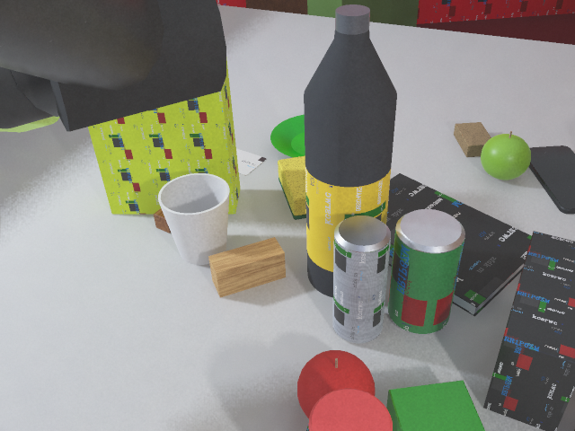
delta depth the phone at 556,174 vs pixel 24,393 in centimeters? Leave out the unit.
25.0
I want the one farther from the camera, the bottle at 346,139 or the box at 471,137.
box
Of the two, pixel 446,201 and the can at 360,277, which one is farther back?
pixel 446,201
